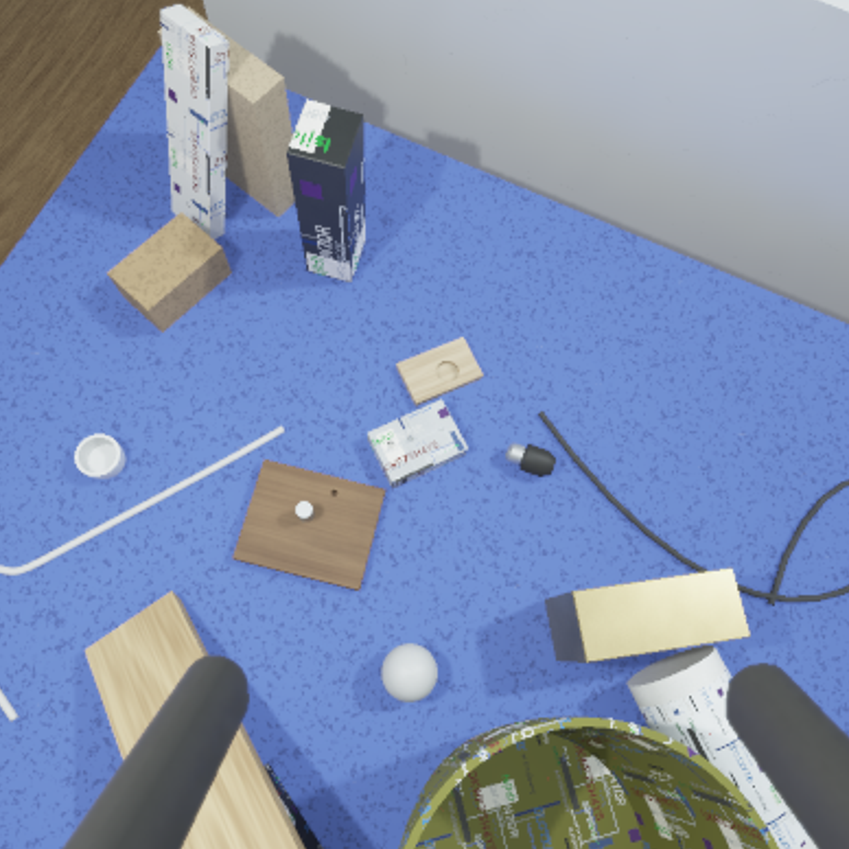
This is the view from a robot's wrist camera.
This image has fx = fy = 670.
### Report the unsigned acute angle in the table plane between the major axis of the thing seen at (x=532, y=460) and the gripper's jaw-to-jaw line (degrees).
19

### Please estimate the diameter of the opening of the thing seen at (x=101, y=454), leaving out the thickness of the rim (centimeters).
2.8

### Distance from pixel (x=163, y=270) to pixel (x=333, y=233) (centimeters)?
13.9

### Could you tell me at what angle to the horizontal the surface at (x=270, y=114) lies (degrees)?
90

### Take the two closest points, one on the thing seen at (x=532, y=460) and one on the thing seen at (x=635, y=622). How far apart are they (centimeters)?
9.4

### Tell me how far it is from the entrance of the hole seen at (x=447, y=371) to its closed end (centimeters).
0.5

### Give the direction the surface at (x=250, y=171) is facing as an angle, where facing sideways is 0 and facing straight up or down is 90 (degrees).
0

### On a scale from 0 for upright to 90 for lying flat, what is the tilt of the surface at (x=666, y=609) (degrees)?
90

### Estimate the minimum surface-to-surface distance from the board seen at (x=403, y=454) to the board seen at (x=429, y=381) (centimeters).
0.8

